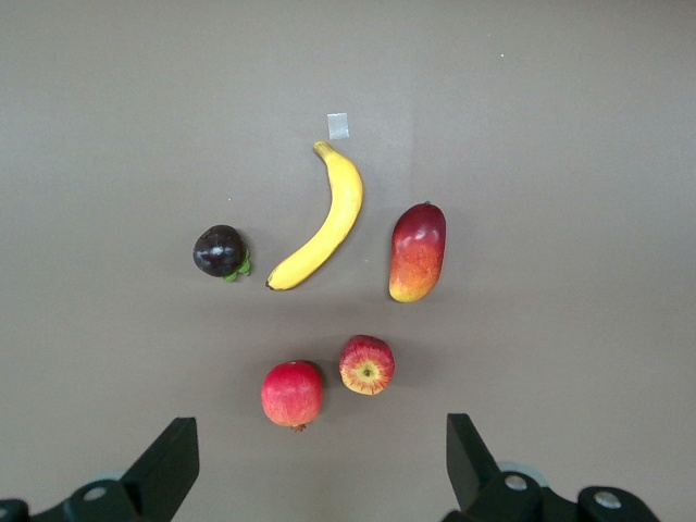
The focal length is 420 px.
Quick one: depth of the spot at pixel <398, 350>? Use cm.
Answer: That's 56.0 cm.
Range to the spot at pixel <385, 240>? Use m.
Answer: Approximately 0.539 m.
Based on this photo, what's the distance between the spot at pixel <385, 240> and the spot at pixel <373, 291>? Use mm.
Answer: approx 68 mm
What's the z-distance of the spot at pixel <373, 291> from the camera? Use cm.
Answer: I'd estimate 54.8 cm.
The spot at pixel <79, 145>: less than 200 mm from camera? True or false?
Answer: false
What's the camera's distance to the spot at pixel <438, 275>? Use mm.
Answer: About 509 mm.
